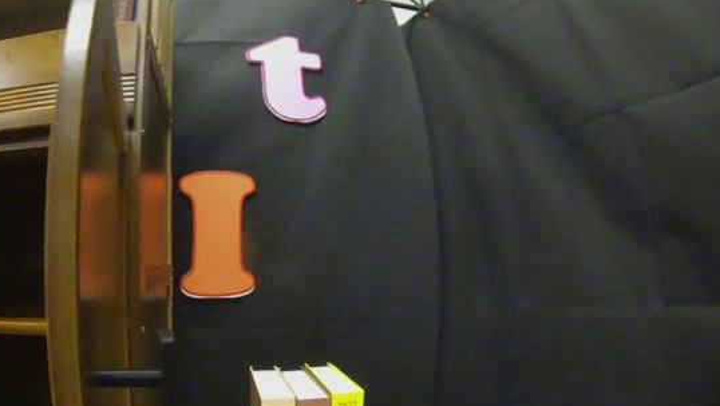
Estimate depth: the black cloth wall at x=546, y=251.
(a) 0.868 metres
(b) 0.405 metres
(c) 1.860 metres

a

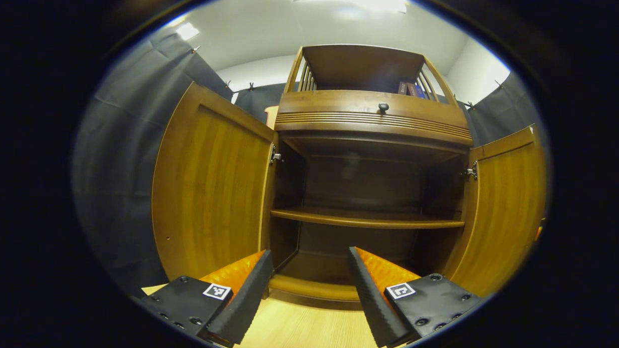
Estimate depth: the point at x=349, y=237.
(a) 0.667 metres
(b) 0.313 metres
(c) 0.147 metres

a

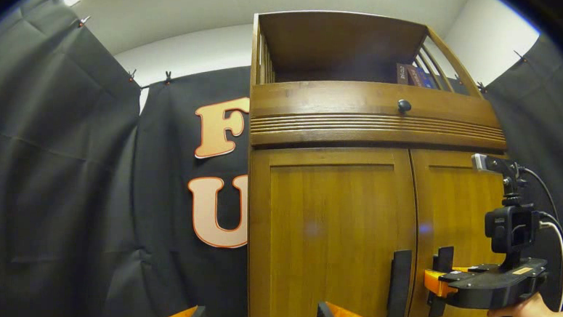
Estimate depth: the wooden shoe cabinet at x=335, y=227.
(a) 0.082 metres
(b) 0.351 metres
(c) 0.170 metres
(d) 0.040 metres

b

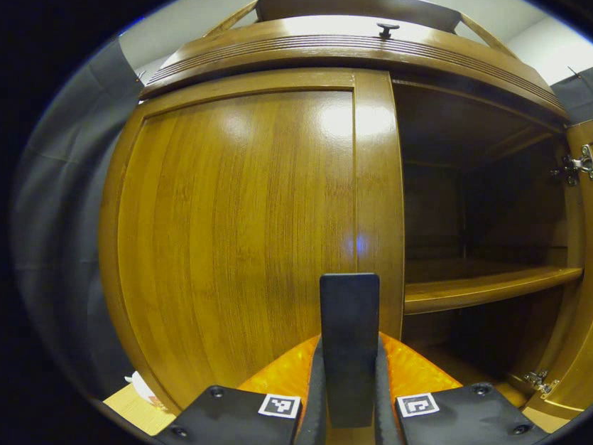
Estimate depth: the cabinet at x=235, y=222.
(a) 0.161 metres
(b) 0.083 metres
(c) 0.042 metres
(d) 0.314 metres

a

